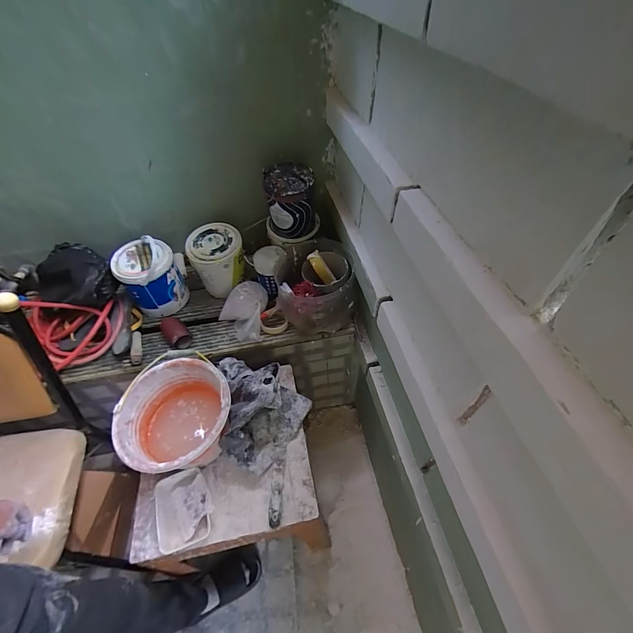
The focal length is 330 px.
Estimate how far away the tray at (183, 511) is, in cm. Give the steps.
Endpoints: (184, 470), (183, 549)
True size ≈ 19.1 cm
Apparent size = √((184 − 183)² + (549 − 470)²) = 79 px
Distance from the camera = focal length × true size / apparent size = 330 × 19.1 / 79 = 79.8 cm
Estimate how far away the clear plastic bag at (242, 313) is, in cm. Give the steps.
Endpoints: (243, 281), (243, 341)
True size ≈ 19.2 cm
Apparent size = 341 − 281 = 60 px
Distance from the camera = focal length × true size / apparent size = 330 × 19.2 / 60 = 105.6 cm
